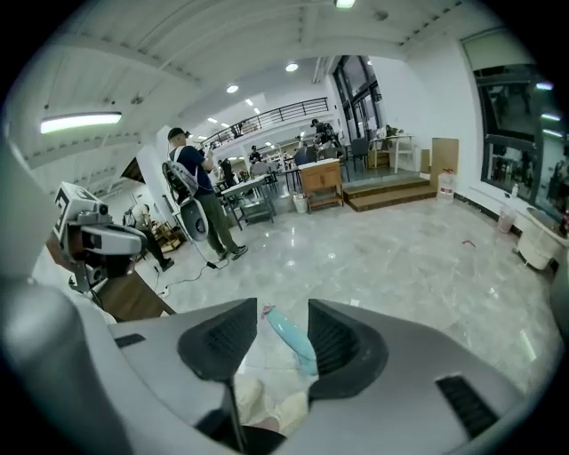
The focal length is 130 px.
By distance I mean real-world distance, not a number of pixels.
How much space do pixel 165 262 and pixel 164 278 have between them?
1.372 feet

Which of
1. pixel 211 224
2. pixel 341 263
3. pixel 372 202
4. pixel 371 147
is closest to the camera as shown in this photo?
pixel 341 263

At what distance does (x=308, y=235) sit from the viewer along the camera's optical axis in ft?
5.458

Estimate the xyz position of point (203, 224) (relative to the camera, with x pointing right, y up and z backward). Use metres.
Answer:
(-0.855, 0.094, -1.315)

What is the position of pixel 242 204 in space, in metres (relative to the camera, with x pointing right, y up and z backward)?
(-0.733, 0.505, -2.320)

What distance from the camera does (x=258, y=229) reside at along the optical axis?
223.3 centimetres

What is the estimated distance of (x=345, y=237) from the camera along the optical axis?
4.605 feet

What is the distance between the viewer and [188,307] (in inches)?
44.00

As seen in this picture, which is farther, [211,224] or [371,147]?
[371,147]

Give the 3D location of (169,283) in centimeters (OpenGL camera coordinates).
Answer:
(-169.8, -74.3, -159.0)

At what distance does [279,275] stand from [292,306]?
34.3 cm

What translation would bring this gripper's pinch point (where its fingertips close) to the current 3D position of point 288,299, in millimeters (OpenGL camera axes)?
(46, -459, -867)

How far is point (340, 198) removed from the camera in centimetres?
213.8

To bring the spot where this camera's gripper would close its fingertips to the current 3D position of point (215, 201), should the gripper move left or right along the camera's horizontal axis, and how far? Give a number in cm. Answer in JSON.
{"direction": "left", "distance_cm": 74.0}

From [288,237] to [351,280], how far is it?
3.186 ft

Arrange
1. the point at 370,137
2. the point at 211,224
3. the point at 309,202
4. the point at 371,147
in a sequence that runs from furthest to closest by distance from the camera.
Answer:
1. the point at 370,137
2. the point at 371,147
3. the point at 309,202
4. the point at 211,224

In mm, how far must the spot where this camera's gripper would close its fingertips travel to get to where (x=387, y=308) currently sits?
969

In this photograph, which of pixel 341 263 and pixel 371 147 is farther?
pixel 371 147

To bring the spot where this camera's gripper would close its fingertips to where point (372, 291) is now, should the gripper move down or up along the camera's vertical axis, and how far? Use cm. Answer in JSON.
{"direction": "down", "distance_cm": 35.5}

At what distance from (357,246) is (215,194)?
1.607m

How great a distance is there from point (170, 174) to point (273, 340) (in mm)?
1658

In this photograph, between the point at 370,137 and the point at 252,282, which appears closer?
the point at 252,282

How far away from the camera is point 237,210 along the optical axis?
2716mm

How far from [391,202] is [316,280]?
168.8cm

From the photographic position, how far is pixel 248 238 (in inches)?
81.27

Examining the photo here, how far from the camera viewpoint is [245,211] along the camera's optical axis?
103.70 inches

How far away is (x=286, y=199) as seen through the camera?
2.476m
